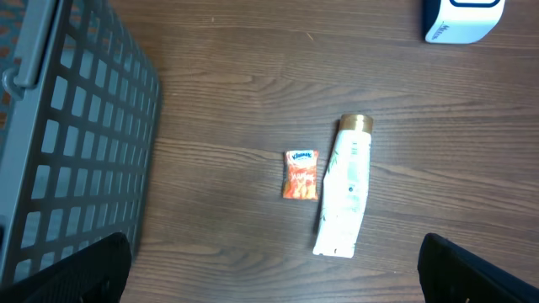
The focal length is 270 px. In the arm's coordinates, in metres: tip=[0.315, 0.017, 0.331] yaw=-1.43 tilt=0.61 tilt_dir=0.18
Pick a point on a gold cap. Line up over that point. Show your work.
Gold cap: pixel (354, 122)
Where the gripper would land: (274, 206)
Error right in the image ≈ 0.119 m
Error up in the image ≈ 0.126 m
Image right, in the arm's axes = (cos(yaw), sin(yaw)) = (cos(-1.43), sin(-1.43)) = (0.140, -0.990)
Image up, in the arm's axes = (-sin(yaw), cos(yaw)) = (0.990, 0.140)
Move = error right × image right + error up × image up = 0.119 × (0.140, -0.990) + 0.126 × (0.990, 0.140) = (0.141, -0.100) m
Target = tip + move = (0.315, 0.017) + (0.141, -0.100) = (0.456, -0.083) m
Length of the move = √(0.141² + (-0.100)²) = 0.173 m
Already lined up (within 0.02 m)? 0.173 ≥ 0.02, so no
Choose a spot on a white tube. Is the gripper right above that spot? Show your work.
White tube: pixel (347, 175)
Where the gripper would land: (274, 206)
Error right in the image ≈ 0.105 m
Error up in the image ≈ 0.047 m
Image right, in the arm's axes = (cos(yaw), sin(yaw)) = (cos(-1.43), sin(-1.43)) = (0.140, -0.990)
Image up, in the arm's axes = (-sin(yaw), cos(yaw)) = (0.990, 0.140)
Move = error right × image right + error up × image up = 0.105 × (0.140, -0.990) + 0.047 × (0.990, 0.140) = (0.061, -0.097) m
Target = tip + move = (0.315, 0.017) + (0.061, -0.097) = (0.376, -0.080) m
Length of the move = √(0.061² + (-0.097)²) = 0.115 m
Lined up (within 0.02 m)? 0.115 ≥ 0.02, so no
